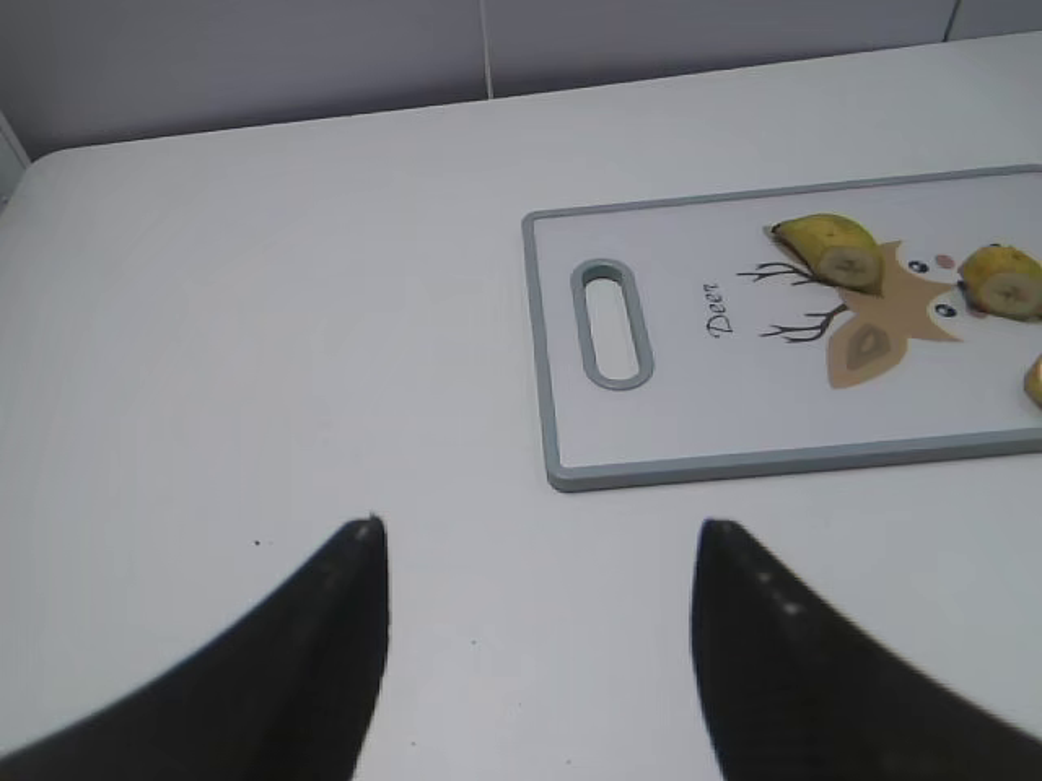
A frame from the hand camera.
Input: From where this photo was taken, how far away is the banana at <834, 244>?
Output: 18.9 in
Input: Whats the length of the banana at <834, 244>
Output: 2.5 in
